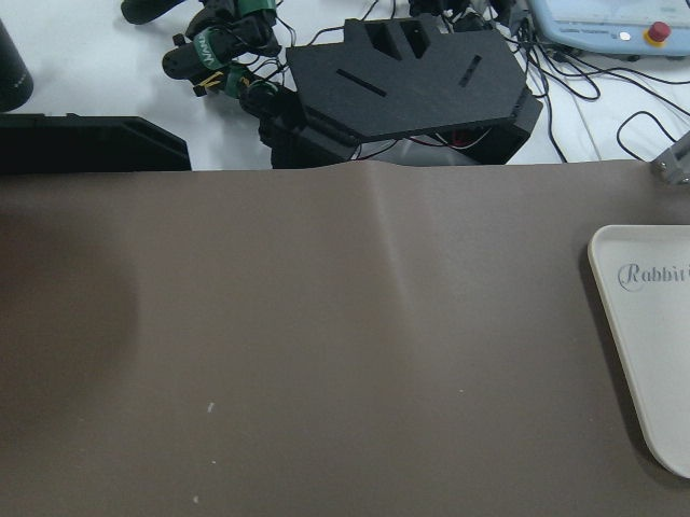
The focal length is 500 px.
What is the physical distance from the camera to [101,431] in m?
0.341

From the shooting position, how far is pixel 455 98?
49.8 centimetres

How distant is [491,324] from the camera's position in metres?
0.422

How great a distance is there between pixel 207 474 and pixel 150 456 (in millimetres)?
41

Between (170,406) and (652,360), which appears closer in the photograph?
(170,406)

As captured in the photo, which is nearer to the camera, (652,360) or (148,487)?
(148,487)

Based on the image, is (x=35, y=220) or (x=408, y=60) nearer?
(x=35, y=220)

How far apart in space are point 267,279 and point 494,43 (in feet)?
1.203

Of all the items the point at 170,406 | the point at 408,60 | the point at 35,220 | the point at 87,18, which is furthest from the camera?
the point at 87,18

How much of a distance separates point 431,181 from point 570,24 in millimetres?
446

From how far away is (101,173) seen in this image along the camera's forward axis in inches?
16.59

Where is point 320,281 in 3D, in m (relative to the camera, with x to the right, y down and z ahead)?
(-0.020, 0.017, 0.413)

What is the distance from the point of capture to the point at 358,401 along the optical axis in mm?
377

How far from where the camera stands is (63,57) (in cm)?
59.9

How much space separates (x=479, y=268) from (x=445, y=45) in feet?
0.824

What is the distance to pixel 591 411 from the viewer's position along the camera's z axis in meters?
0.403

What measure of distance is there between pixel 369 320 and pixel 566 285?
0.612ft

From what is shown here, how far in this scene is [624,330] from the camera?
0.439 m

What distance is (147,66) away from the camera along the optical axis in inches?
24.16

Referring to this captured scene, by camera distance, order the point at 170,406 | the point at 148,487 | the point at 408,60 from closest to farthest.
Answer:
the point at 148,487 → the point at 170,406 → the point at 408,60

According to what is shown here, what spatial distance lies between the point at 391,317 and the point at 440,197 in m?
0.131

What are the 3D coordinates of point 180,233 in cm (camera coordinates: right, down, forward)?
(-13.5, -2.3, 41.1)

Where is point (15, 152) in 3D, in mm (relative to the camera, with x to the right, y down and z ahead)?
(-258, -85, 391)
